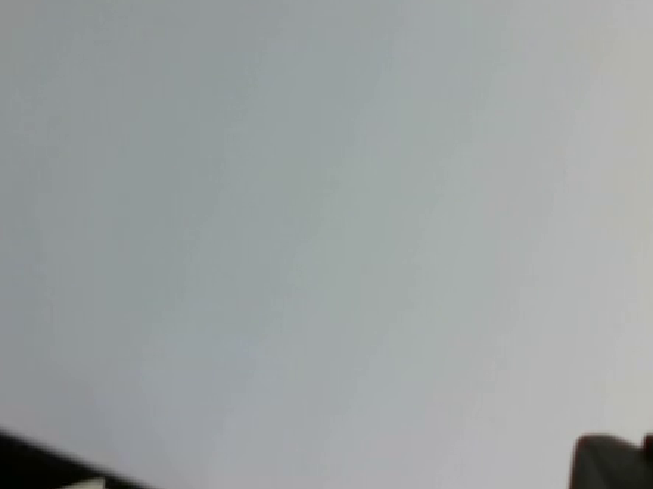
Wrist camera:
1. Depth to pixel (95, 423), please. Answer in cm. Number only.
59.8
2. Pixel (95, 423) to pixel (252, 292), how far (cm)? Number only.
14.2
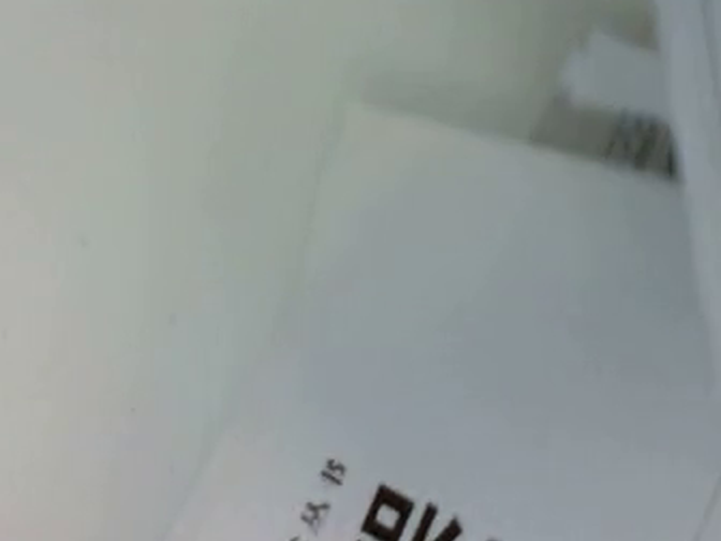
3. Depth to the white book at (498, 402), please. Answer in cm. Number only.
22.8
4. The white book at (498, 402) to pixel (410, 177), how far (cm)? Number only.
5.3
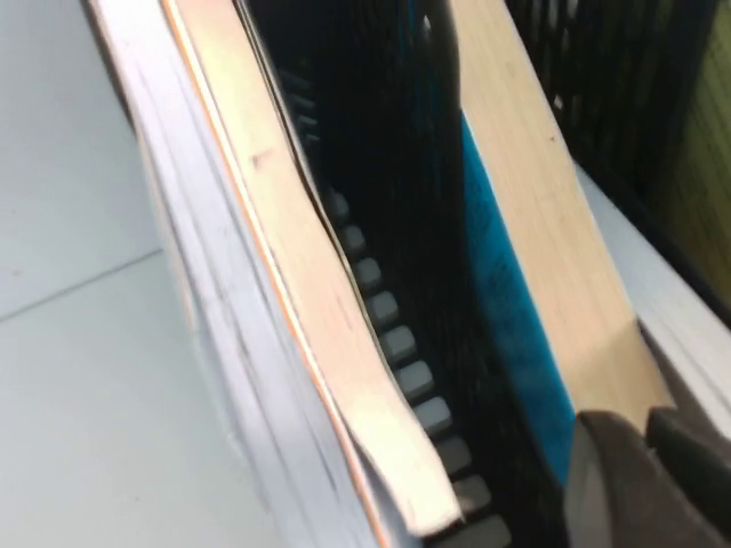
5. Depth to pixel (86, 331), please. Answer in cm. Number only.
43.9
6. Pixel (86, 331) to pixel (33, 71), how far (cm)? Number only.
19.1
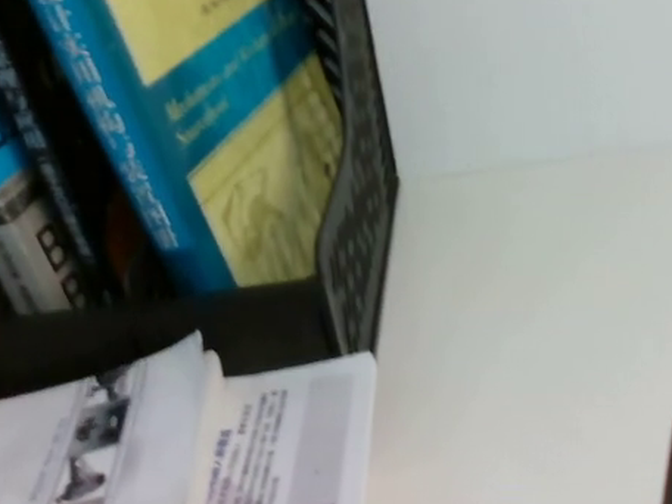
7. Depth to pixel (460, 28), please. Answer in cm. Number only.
57.6
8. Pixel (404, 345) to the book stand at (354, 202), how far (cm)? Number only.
7.9
